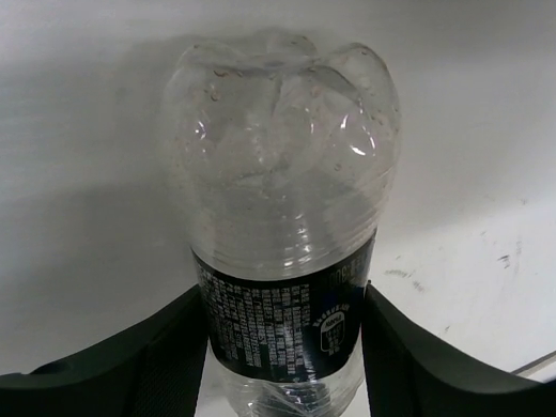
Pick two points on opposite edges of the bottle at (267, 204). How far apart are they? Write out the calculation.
True size ≈ 12.5 cm
Endpoints: (236, 411), (294, 35)
Size in the image = √((294 - 236)² + (411 - 35)²) = 380 px
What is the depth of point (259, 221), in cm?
10.2
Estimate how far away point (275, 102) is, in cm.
11.5
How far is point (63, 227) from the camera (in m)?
0.127
